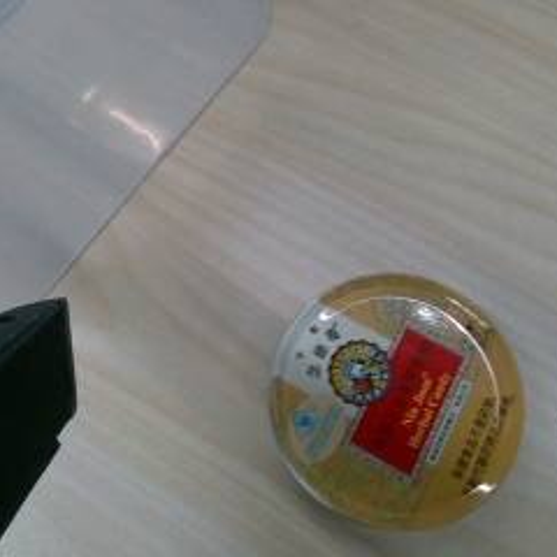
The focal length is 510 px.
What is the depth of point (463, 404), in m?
0.138
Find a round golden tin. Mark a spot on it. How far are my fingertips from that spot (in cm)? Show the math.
Where the fingertips would meet: pixel (305, 307), depth: about 11.2 cm
Round golden tin: pixel (398, 388), depth: about 13.9 cm
Forward = object depth - fingertip depth = 13.9 - 11.2 = 2.7 cm
Right of the fingertips: about 2.8 cm
Down from the fingertips: about 2.4 cm
Total distance = sqrt(forward^2 + right^2 + down^2) = sqrt(2.7^2 + 2.8^2 + 2.4^2) = 4.6 cm
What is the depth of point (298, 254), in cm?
17.6
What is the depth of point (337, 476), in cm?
13.3
